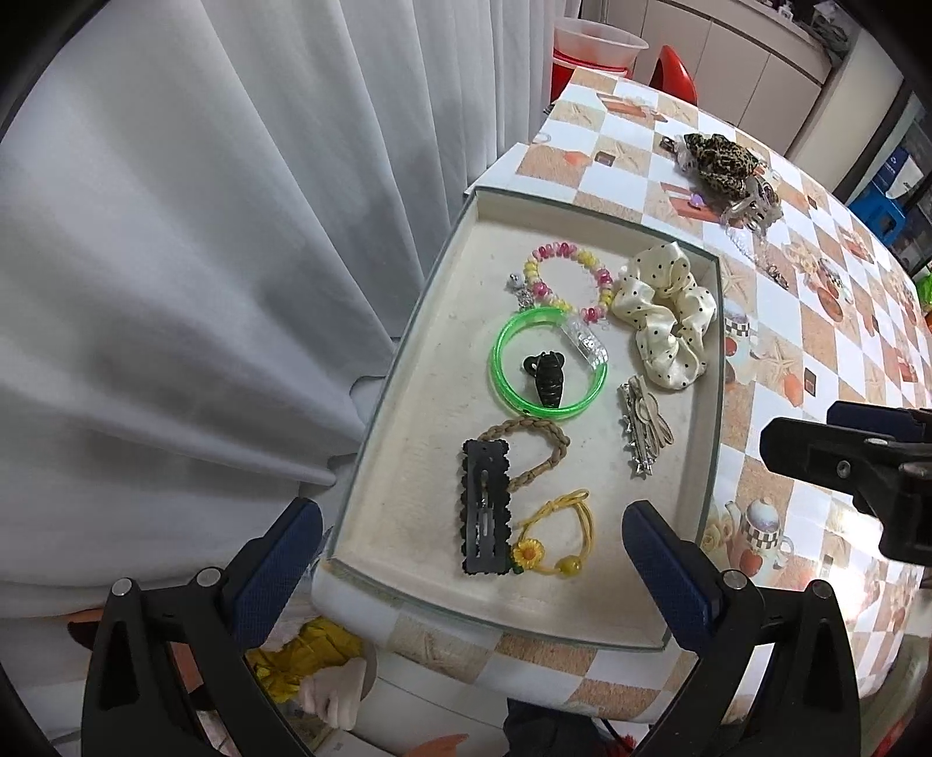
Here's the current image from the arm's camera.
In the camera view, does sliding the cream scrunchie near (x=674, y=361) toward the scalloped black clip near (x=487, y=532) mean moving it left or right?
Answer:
Left
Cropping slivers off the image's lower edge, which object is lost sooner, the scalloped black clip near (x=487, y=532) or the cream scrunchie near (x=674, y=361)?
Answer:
The scalloped black clip
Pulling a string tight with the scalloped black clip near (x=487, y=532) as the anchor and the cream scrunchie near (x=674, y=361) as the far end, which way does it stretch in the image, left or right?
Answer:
Right
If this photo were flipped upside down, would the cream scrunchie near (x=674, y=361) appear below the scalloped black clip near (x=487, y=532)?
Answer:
Yes
